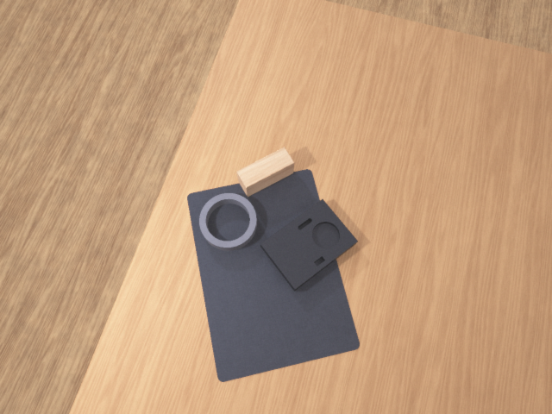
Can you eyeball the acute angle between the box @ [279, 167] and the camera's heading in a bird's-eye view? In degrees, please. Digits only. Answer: 59
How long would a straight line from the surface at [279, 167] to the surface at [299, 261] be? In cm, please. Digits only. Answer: 16.6
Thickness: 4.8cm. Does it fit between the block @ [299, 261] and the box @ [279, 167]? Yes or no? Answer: Yes.
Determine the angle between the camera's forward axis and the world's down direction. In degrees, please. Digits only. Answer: 19
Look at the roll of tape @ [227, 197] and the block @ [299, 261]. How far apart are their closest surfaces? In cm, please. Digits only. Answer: 2.1
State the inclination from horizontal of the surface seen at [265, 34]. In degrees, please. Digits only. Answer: 0
